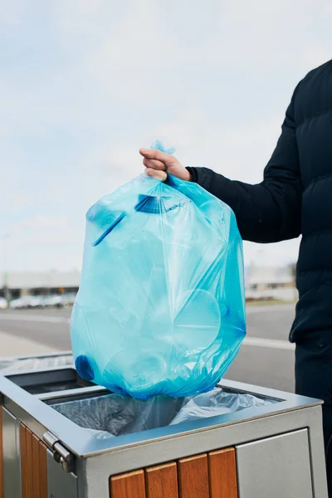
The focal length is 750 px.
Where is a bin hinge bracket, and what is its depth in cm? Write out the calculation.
Position in the image: (60, 452)
Opposite edges: (45, 432), (73, 471)
Apparent size = sqrt((73 - 45)^2 + (471 - 432)^2) = 48 px
Real size ≈ 8.5 cm
Distance from the camera = focal length * real size / apparent size = 750 * 8.5 / 48 = 132.8 cm
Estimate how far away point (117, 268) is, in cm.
157.6
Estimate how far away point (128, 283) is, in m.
1.563
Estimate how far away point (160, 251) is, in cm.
154.5
